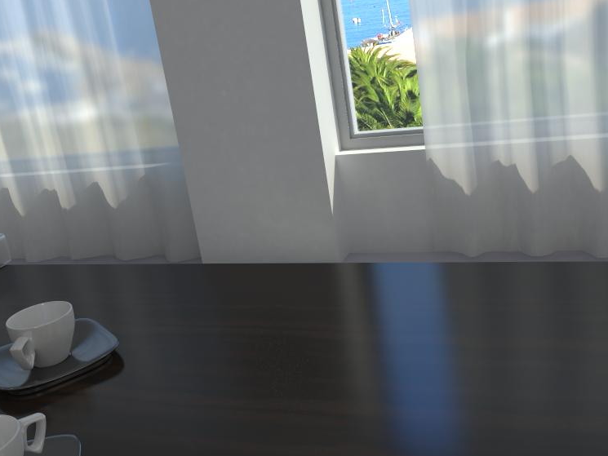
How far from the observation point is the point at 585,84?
9.32 ft

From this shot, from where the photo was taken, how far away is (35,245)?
4172mm

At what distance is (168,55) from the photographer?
3407mm

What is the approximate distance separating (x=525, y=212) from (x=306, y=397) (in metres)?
2.57

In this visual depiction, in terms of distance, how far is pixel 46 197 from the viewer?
13.5 feet

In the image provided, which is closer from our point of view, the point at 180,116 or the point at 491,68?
the point at 491,68

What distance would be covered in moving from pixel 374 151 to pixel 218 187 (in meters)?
0.79

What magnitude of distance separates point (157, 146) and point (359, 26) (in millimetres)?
1170

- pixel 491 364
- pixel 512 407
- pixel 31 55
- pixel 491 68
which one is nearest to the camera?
pixel 512 407

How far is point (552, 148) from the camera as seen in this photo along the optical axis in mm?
3008

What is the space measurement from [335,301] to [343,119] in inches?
102

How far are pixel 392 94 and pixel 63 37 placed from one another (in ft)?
5.68

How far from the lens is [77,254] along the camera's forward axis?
408cm

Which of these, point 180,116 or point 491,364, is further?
point 180,116

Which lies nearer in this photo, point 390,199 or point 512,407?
point 512,407

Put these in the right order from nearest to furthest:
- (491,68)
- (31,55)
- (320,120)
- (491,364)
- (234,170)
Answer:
(491,364) < (491,68) < (320,120) < (234,170) < (31,55)

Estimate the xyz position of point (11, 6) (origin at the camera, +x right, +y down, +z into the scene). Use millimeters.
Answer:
(-1527, -1159, 3740)

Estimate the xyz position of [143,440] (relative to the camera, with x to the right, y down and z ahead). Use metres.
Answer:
(-0.16, 0.21, 0.71)

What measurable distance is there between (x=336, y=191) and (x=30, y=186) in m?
1.81

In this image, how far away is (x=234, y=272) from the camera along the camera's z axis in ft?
3.66

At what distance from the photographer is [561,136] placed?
9.80 ft

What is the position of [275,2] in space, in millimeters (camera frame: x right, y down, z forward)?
(-125, -989, 3126)

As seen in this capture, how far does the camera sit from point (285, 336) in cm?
88
